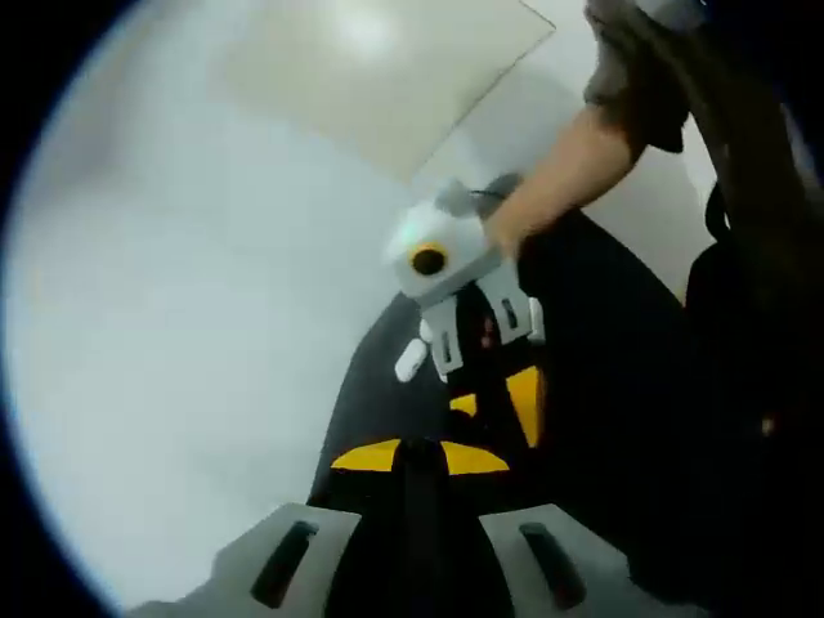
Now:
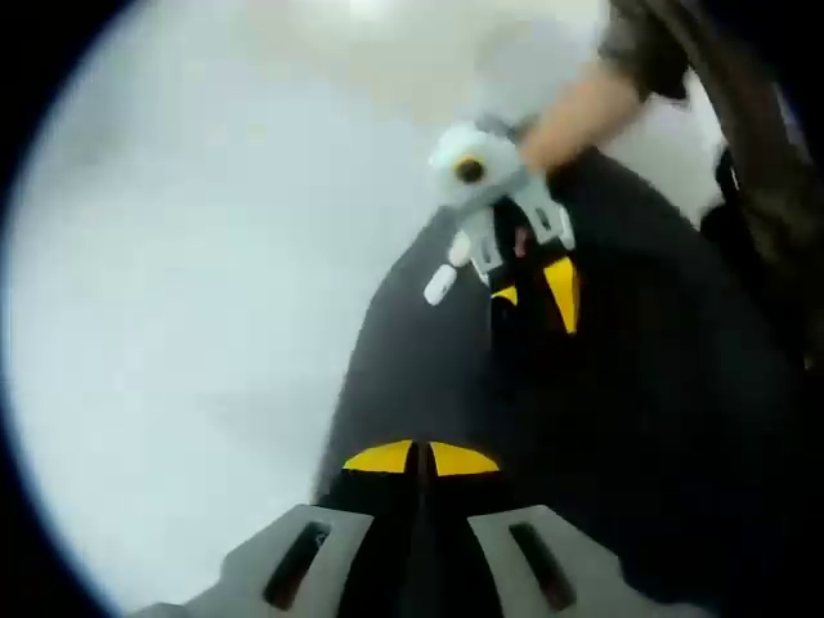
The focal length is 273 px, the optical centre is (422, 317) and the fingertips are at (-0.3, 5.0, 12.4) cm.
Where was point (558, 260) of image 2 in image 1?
[521, 369]
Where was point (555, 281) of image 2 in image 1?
[517, 395]
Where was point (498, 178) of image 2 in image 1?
[461, 267]
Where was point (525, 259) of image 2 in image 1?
[491, 354]
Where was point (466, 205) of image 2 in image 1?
[426, 297]
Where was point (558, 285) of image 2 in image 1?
[520, 399]
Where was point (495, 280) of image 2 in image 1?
[453, 385]
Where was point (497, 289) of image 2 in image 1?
[456, 396]
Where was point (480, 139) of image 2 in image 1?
[442, 223]
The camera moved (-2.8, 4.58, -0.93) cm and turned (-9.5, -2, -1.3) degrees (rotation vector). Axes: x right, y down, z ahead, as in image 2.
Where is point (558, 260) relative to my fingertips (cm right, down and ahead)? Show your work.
Match in image 1: (521, 369)
Lens distortion: too large to triangulate
Depth by eye ≈ 17.8 cm
Right of the camera ≈ 9.9 cm
Down from the camera ≈ -4.1 cm
From the fingertips = (right, down, depth) - fingertips = (9.9, -4.1, 17.8) - (-0.3, 5.0, 12.4) = (10.2, -9.1, 5.4) cm
Between the fingers? no
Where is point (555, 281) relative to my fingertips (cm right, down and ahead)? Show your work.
Match in image 1: (517, 395)
Lens distortion: too large to triangulate
Depth by eye ≈ 17.6 cm
Right of the camera ≈ 9.4 cm
Down from the camera ≈ -2.5 cm
From the fingertips = (right, down, depth) - fingertips = (9.4, -2.5, 17.6) - (-0.3, 5.0, 12.4) = (9.7, -7.5, 5.2) cm
Between the fingers? no
